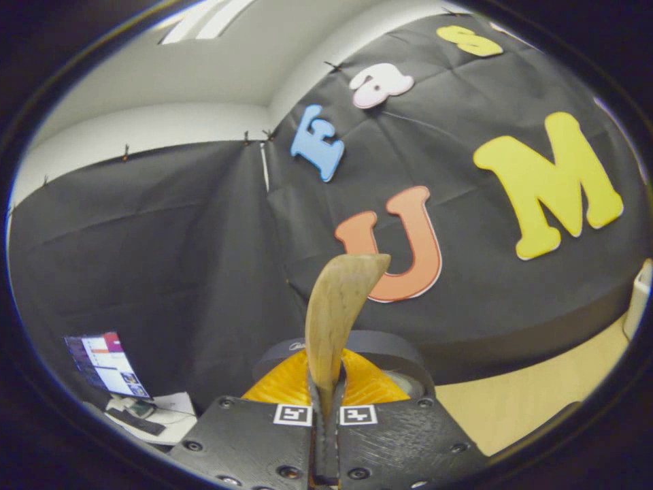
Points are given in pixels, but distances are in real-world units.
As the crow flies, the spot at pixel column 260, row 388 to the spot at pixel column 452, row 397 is 568 mm.
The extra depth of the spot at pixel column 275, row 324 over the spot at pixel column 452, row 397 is 474 mm.
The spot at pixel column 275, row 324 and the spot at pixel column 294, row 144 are 898 mm apart.
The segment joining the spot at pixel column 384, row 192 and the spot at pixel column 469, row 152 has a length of 283 mm.
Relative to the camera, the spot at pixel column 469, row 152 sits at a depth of 455 mm.
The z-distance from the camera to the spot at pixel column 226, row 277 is 806 mm.
